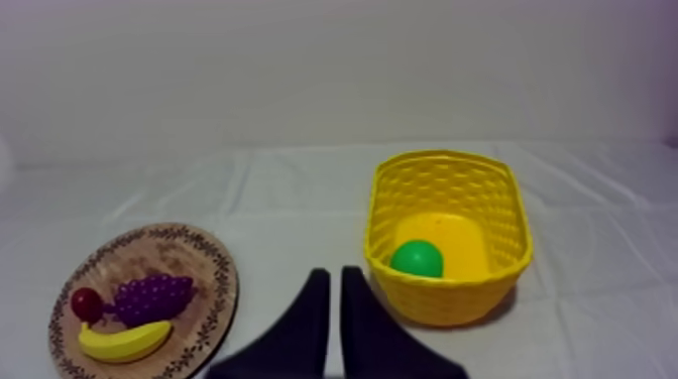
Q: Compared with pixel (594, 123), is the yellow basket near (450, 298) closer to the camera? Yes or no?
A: Yes.
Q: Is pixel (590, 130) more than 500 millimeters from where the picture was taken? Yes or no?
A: Yes.
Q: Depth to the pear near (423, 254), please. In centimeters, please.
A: 43.7 centimeters.
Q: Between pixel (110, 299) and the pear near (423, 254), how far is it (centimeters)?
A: 43.0 centimeters.
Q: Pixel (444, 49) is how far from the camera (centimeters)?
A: 62.1 centimeters.
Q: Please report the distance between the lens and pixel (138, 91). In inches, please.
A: 26.3 inches.
